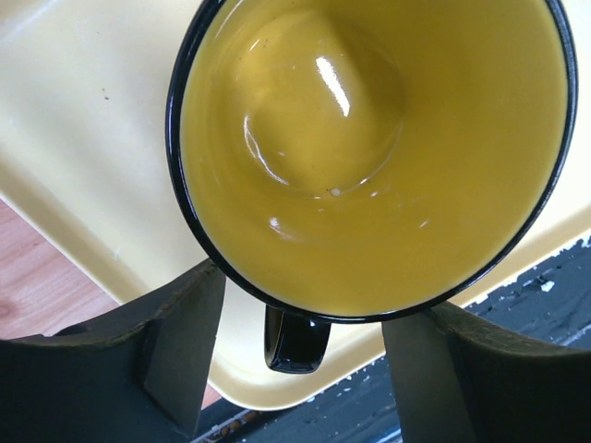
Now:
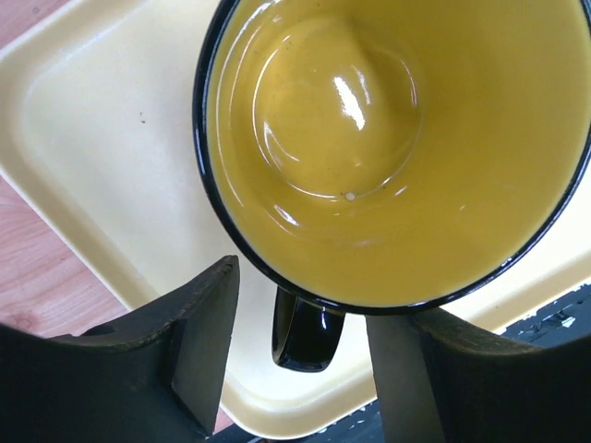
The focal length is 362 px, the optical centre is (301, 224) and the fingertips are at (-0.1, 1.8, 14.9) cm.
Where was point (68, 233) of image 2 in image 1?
[37, 219]
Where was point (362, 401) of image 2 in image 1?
[351, 368]
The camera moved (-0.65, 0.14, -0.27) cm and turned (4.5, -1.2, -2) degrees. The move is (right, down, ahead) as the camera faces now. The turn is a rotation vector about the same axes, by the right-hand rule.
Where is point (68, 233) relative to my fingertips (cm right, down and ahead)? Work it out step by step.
Match in image 1: (37, 219)
Lens distortion: small
Corrected for the turn = (37, 219) rotated by (-4.5, 1.2, 2) degrees = (48, 238)
Disparity in x = 48 - 68 = -20 px
Pixels from centre = 48 - 301 = -253 px
Depth = (focal length * move right - pixels from centre * move ahead) / disparity = (362 * (-0.65) - (-253) * (-0.27)) / (-20) = (-235.3 - 68.31) / (-20) = -303.61 / (-20) = 15.2 cm
Right of the camera = (x - centre x) * depth / focal length = (68 - 301) * 15.2 / 362 = -9.8 cm
Down from the camera = (y - centre y) * depth / focal length = (233 - 224) * 15.2 / 362 = 0.4 cm
From the fingertips = (right, down, depth) - fingertips = (-9.8, 0.4, 15.2) - (-0.1, 1.8, 14.9) = (-9.7, -1.4, 0.3) cm
Would the fingertips close on that exact spot? no
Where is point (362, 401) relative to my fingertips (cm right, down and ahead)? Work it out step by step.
Match in image 1: (351, 368)
Lens distortion: small
Corrected for the turn = (351, 368) rotated by (-4.5, 1.2, 2) degrees = (355, 404)
Disparity in x = 355 - 362 = -7 px, too small to triangulate
Estimated depth: about 19.6 cm
Right of the camera = (x - centre x) * depth / focal length = (362 - 301) * 19.6 / 362 = 3.3 cm
Down from the camera = (y - centre y) * depth / focal length = (401 - 224) * 19.6 / 362 = 9.6 cm
From the fingertips = (right, down, depth) - fingertips = (3.3, 9.6, 19.6) - (-0.1, 1.8, 14.9) = (3.4, 7.8, 4.7) cm
Would the fingertips close on that exact spot? no
